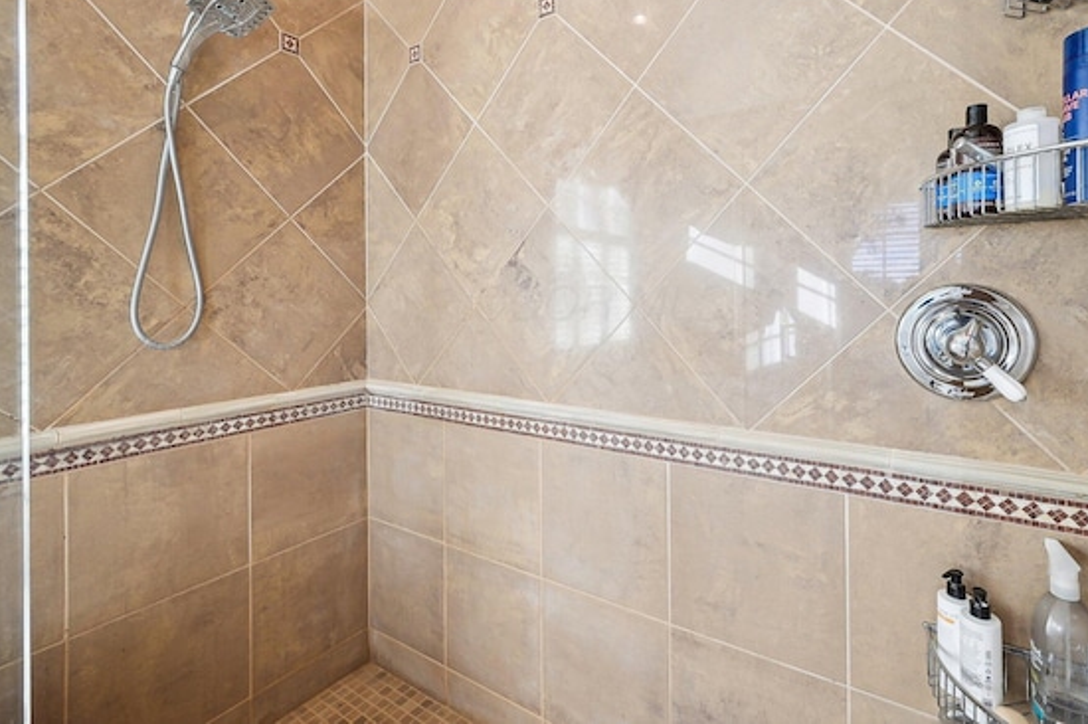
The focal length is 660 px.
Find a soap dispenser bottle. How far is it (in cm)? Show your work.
Location: (982, 173)
Opposite edges: (978, 212), (980, 103)
Size in pixels = √((980 − 978)² + (212 − 103)²) = 109 px
Actual size ≈ 13.9 cm
Depth = focal length × actual size ÷ size in pixels = 660 × 13.9 ÷ 109 = 84.2 cm
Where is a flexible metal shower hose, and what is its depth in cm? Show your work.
Location: (157, 212)
Opposite edges: (161, 347), (192, 14)
Size in pixels = √((192 − 161)² + (347 − 14)²) = 334 px
Actual size ≈ 61.8 cm
Depth = focal length × actual size ÷ size in pixels = 660 × 61.8 ÷ 334 = 122.1 cm
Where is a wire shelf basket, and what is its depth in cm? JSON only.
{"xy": [1043, 181], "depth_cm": 78.6}
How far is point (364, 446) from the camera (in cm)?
165.6
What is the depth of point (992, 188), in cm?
83.1
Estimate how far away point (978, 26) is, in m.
0.94
